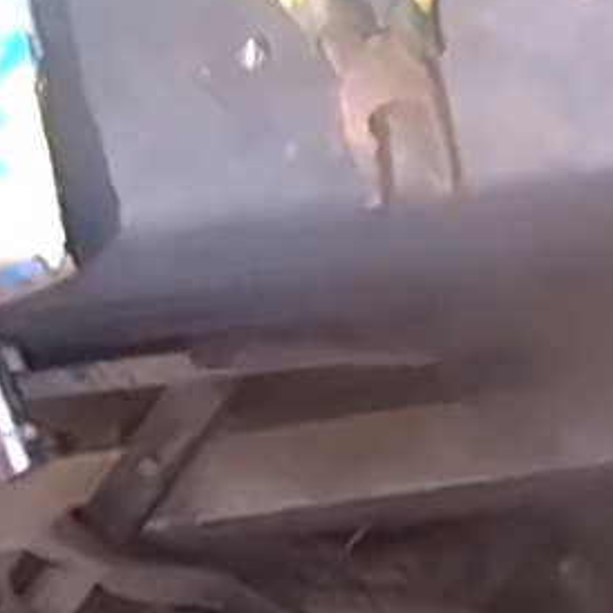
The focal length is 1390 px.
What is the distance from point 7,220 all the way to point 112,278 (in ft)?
0.134

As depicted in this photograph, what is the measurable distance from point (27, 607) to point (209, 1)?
0.290 meters

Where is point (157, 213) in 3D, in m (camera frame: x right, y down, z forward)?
(-0.052, -0.033, 0.492)

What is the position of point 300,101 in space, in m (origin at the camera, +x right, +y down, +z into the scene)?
(-0.002, -0.073, 0.497)

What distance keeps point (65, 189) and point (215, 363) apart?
0.086 meters

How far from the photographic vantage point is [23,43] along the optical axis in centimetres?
48.8

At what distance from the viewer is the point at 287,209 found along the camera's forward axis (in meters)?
0.488

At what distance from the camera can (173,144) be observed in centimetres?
50.2

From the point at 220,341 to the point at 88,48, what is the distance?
119 millimetres

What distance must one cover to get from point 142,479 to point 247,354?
138 mm

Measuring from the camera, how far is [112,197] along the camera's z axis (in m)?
0.496

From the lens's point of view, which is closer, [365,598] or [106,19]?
[106,19]

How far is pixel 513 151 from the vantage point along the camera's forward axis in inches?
19.07

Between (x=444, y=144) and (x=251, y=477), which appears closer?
(x=444, y=144)

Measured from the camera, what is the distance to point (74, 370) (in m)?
0.519

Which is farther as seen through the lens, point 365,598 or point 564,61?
point 365,598

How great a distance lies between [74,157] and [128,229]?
0.112ft

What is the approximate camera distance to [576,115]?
19.27 inches

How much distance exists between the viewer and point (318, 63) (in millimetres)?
500

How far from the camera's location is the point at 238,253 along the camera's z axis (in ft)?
1.620

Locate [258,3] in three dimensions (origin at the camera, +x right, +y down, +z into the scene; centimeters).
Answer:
(-1.8, -11.2, 51.0)
